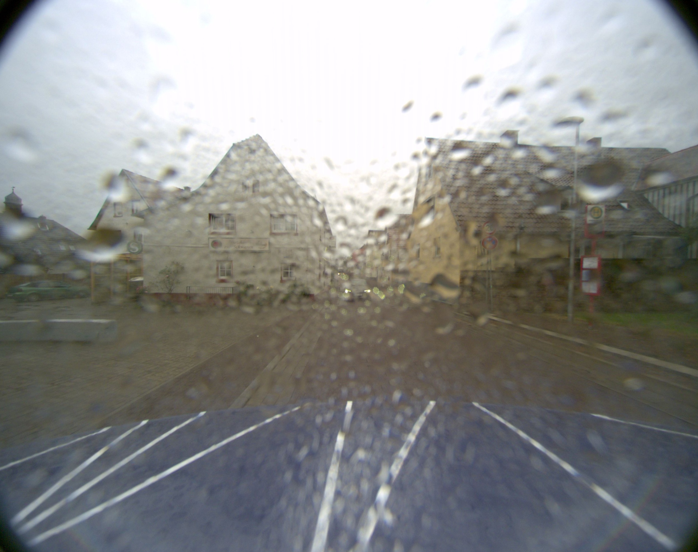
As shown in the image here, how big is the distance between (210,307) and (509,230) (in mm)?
15989

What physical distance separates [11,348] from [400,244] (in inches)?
1123

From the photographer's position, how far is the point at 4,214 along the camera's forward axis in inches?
1234

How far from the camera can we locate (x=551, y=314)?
31.8 ft

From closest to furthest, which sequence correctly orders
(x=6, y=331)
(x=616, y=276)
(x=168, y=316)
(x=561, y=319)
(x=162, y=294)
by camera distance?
(x=6, y=331)
(x=561, y=319)
(x=616, y=276)
(x=168, y=316)
(x=162, y=294)

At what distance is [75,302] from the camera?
17.4 meters

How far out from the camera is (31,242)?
3191cm

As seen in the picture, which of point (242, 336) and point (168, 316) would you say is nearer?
point (242, 336)

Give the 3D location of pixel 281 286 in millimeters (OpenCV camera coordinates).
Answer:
(-4096, 438, 14503)

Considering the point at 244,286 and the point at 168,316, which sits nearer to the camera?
the point at 168,316

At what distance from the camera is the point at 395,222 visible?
3207 cm

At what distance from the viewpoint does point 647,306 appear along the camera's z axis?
30.1ft

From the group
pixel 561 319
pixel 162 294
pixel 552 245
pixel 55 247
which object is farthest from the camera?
pixel 55 247

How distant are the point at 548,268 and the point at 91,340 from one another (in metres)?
14.3

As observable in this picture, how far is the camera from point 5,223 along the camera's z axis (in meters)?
30.9

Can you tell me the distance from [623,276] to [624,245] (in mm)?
4862

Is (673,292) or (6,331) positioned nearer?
(6,331)

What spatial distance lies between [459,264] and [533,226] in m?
4.15

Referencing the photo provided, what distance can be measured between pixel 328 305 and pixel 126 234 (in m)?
21.2

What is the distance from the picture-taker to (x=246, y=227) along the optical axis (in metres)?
14.4

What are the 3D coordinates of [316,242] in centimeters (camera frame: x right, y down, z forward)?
(-202, -217, 1452)

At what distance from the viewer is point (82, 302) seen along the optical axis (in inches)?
695

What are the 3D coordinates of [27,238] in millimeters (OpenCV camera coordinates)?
(-41992, -5277, 31853)
